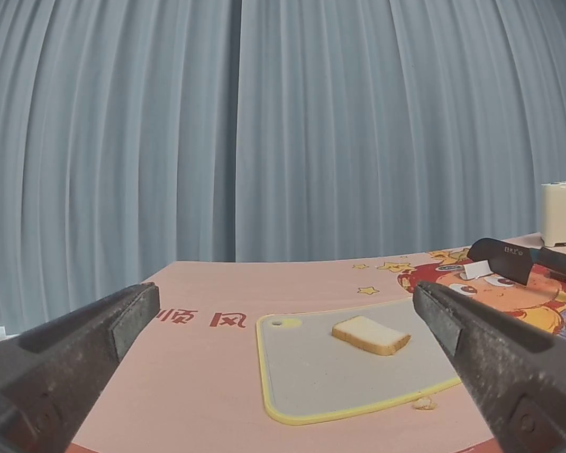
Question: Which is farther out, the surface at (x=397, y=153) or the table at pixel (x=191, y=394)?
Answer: The surface at (x=397, y=153) is further.

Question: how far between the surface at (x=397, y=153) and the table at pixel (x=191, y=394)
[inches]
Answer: I get 48in.

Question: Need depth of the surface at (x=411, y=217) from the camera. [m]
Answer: 1.21m from the camera.

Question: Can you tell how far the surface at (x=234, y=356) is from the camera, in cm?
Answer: About 30cm.

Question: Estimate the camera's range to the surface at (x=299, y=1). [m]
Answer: Approximately 1.09m.

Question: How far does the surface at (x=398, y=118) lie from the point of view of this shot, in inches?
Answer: About 46in.

